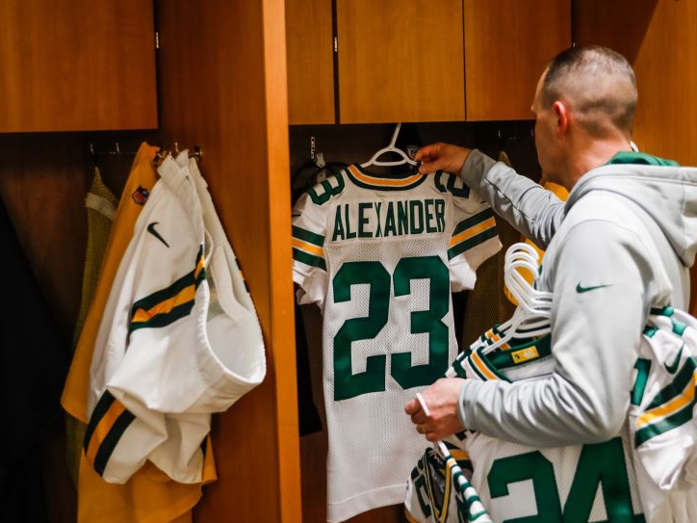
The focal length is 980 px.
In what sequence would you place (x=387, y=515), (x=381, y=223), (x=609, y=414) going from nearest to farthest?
(x=609, y=414), (x=381, y=223), (x=387, y=515)

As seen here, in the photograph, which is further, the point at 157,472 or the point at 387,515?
the point at 387,515

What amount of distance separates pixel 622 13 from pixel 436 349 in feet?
3.44

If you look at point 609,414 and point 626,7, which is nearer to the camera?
point 609,414

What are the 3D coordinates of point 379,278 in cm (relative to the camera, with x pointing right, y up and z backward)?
(8, -4, -239)

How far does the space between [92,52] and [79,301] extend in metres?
0.65

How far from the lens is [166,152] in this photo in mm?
2196

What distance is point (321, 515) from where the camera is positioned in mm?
2761

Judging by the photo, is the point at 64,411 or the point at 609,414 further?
the point at 64,411

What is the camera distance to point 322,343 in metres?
2.37

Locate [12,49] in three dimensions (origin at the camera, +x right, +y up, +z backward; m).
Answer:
(-0.72, 0.45, -2.08)

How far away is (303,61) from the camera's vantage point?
7.46ft

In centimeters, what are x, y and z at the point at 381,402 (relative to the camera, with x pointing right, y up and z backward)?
(8, -35, -242)

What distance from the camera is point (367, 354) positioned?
240cm

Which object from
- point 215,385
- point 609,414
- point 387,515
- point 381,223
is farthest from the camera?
point 387,515

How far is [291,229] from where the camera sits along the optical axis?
2036 millimetres

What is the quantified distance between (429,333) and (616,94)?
78 centimetres

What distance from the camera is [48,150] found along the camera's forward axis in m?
2.41

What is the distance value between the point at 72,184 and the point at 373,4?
867 mm

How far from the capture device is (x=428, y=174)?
247cm

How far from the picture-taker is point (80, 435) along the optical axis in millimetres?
2237

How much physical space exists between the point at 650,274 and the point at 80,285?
141 cm

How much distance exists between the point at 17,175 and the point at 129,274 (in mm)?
553
